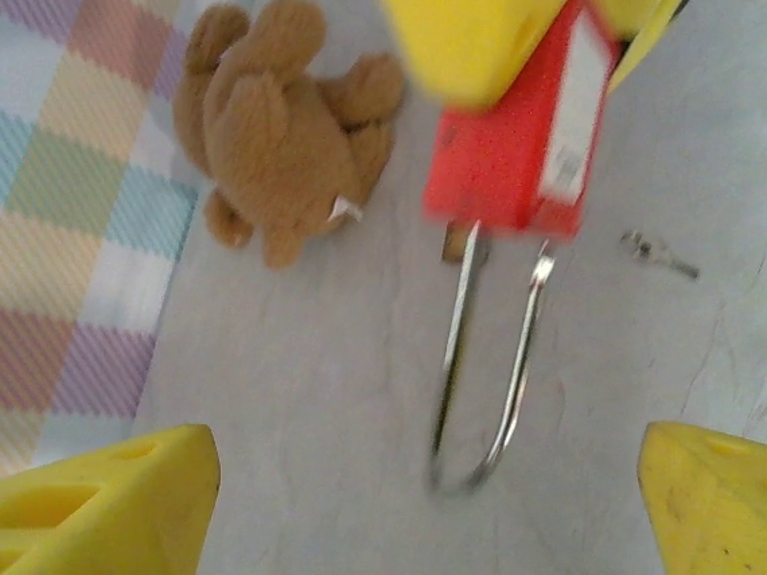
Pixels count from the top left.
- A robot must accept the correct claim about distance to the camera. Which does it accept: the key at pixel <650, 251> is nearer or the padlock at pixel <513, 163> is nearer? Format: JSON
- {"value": "the padlock is nearer"}
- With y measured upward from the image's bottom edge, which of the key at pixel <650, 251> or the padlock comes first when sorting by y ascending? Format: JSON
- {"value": "the key"}
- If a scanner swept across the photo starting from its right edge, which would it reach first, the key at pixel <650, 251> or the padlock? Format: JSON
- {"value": "the key"}
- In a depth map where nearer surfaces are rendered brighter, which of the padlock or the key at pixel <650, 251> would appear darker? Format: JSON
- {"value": "the key"}
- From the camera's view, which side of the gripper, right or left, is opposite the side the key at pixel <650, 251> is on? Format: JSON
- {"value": "left"}
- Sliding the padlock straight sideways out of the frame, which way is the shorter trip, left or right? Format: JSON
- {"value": "right"}
